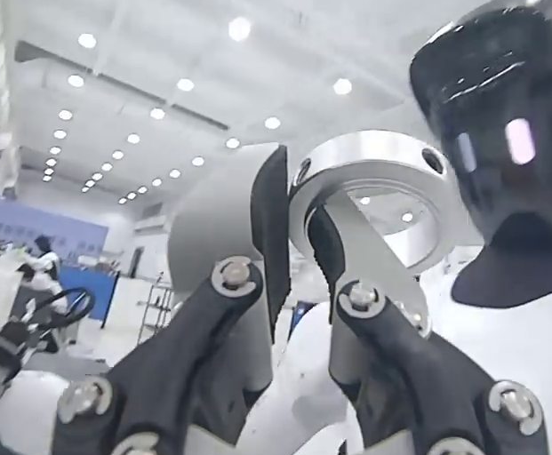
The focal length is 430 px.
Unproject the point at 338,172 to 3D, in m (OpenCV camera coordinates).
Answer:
(0.018, -0.015, 0.119)

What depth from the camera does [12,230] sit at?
6.93m

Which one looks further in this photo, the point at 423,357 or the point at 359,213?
the point at 359,213

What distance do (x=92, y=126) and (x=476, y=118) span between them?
27.805 feet

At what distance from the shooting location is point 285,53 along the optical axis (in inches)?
226.19

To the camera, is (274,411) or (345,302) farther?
(274,411)

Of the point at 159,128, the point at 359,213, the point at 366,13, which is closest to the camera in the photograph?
the point at 359,213

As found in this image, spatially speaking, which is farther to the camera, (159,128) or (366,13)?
(159,128)

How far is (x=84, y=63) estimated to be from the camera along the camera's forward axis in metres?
7.02

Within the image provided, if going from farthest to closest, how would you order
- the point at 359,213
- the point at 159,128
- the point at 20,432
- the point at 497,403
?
the point at 159,128
the point at 20,432
the point at 359,213
the point at 497,403

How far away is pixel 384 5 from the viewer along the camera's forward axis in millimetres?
4590

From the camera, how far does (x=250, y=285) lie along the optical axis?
90 millimetres

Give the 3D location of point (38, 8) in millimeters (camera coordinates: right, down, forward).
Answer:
(-3513, -3214, 6027)

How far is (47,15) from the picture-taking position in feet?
20.10

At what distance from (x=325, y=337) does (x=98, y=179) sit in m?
8.58

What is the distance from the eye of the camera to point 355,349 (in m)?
0.09

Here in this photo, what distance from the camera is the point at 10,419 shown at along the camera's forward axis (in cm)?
48.8

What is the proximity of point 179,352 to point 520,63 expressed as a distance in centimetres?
36.3

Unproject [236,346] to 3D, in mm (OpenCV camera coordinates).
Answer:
(-8, 24, 89)

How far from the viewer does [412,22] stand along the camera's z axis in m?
4.70

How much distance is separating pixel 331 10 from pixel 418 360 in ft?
17.91

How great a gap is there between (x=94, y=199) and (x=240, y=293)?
346.21 inches
